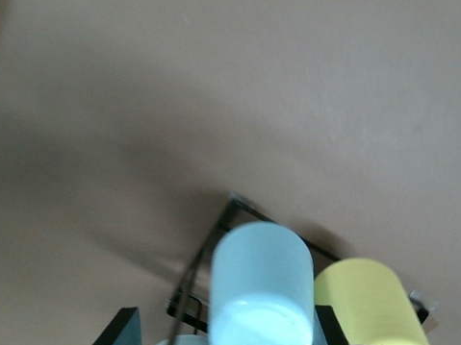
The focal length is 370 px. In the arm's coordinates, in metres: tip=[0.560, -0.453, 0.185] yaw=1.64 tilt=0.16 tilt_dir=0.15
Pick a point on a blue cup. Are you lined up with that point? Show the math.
Blue cup: at (261, 301)
Where the gripper would land: (234, 227)
Offset right in the picture ~ 0.016 m
Offset up in the picture ~ -0.014 m
Picture right, in the arm's axes = (cos(yaw), sin(yaw)) = (cos(1.64), sin(1.64)) = (-0.069, 0.998)
Picture up, in the arm's axes = (-sin(yaw), cos(yaw)) = (-0.998, -0.069)
Move = offset right * picture right + offset up * picture up = 0.016 * (-0.069, 0.998) + (-0.014) * (-0.998, -0.069) = (0.013, 0.017) m
Goal = tip + move = (0.560, -0.453) + (0.013, 0.017) = (0.573, -0.436) m
Length of the move = sqrt(0.013**2 + 0.017**2) = 0.021 m
Lined up (within 0.02 m)? 0.021 >= 0.02, so no
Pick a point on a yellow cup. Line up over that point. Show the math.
Yellow cup: at (369, 305)
Where the gripper would land: (234, 227)
Offset right in the picture ~ 0.087 m
Offset up in the picture ~ -0.039 m
Picture right, in the arm's axes = (cos(yaw), sin(yaw)) = (cos(1.64), sin(1.64)) = (-0.069, 0.998)
Picture up, in the arm's axes = (-sin(yaw), cos(yaw)) = (-0.998, -0.069)
Move = offset right * picture right + offset up * picture up = 0.087 * (-0.069, 0.998) + (-0.039) * (-0.998, -0.069) = (0.033, 0.090) m
Goal = tip + move = (0.560, -0.453) + (0.033, 0.090) = (0.593, -0.363) m
Length of the move = sqrt(0.033**2 + 0.090**2) = 0.096 m
Already lined up (within 0.02 m)? 0.096 >= 0.02, so no
